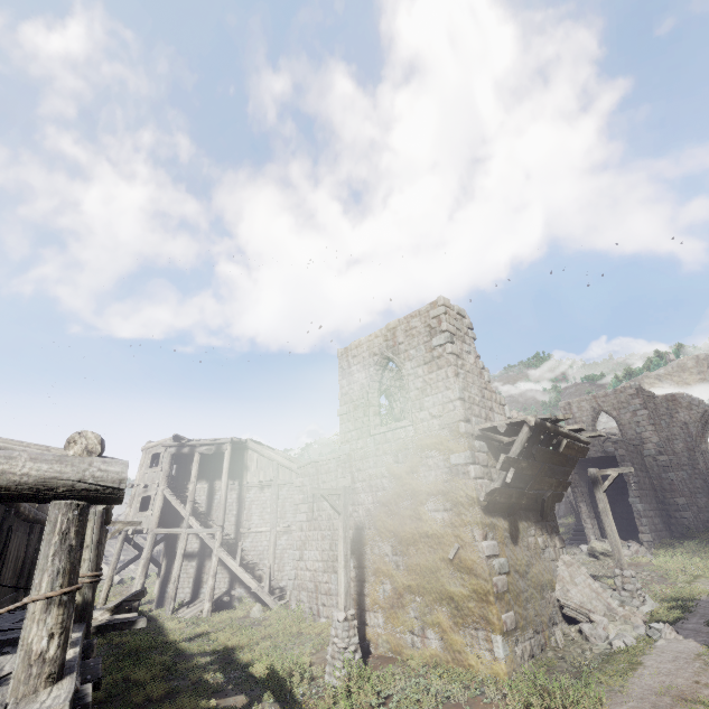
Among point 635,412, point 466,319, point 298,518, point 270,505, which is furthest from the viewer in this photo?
point 635,412

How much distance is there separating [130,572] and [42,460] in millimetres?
34938

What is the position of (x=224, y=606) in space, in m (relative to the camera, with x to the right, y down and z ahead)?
(-7.95, 15.50, 21.97)

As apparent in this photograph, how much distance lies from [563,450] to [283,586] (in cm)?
1849

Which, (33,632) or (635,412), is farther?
(635,412)

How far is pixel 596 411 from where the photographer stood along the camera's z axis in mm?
29717

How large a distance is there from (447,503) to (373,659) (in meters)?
5.33

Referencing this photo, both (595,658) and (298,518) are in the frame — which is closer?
(595,658)

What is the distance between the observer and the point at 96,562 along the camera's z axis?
594 centimetres

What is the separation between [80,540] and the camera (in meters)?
4.31

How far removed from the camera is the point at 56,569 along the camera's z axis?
4.00 m

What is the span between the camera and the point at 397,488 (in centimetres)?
1263

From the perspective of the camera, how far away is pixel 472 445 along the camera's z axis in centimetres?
1139

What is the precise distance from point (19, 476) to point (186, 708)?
9.16 m

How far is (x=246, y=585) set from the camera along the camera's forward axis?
22.2 metres

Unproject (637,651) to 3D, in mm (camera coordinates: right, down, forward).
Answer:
(7367, 7739, 9334)

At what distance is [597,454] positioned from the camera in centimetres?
2473

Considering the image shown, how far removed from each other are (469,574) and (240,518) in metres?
18.4

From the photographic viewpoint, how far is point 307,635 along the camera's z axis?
14244 millimetres

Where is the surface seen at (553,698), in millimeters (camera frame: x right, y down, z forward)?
(3943, 6815, 7098)

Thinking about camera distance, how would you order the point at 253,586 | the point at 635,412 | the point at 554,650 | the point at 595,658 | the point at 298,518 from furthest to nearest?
the point at 635,412, the point at 253,586, the point at 298,518, the point at 554,650, the point at 595,658

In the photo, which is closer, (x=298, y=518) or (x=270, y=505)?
(x=298, y=518)

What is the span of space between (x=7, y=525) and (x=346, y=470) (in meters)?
10.2
